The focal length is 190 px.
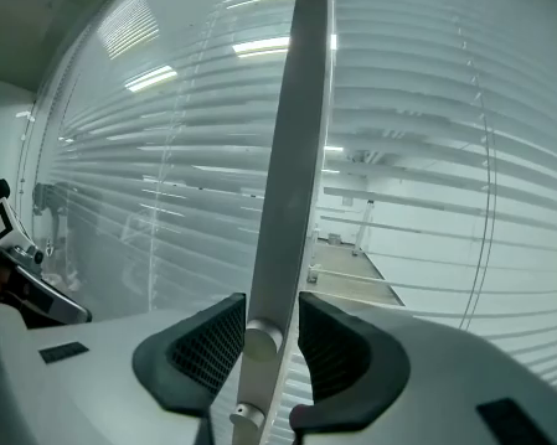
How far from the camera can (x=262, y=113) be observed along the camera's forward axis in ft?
0.531

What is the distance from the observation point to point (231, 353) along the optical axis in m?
0.092

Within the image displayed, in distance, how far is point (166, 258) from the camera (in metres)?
0.205

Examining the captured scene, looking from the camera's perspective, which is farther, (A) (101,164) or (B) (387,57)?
(A) (101,164)

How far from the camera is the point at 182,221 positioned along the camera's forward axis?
0.195 m

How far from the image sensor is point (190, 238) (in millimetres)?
194

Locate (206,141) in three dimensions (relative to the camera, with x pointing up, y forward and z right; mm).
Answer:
(86, 182, -78)

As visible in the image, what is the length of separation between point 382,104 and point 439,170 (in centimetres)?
6.7

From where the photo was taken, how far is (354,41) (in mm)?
113

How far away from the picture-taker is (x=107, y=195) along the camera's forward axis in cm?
22.9

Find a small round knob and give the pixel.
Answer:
(262, 339)

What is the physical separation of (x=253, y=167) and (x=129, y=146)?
203 millimetres

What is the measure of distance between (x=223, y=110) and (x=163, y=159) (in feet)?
0.321

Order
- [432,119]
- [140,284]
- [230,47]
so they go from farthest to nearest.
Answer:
[140,284], [230,47], [432,119]

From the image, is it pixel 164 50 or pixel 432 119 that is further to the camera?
pixel 164 50

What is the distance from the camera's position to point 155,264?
211 millimetres

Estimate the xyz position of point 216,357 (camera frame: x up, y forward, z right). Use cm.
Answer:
(-6.7, 8.0, -2.9)

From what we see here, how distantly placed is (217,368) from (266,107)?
203 millimetres
